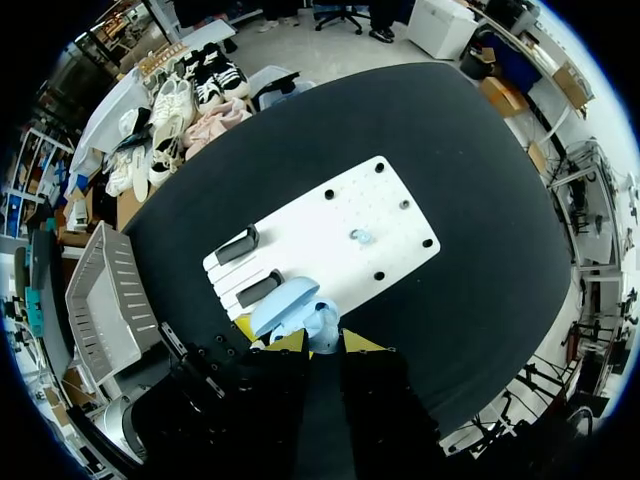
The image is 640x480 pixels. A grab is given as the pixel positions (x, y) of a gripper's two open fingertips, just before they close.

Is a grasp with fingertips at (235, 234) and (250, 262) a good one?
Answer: Yes

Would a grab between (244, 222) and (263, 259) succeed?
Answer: Yes

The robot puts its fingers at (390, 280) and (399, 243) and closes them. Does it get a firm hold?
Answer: No

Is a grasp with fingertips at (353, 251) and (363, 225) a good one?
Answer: Yes

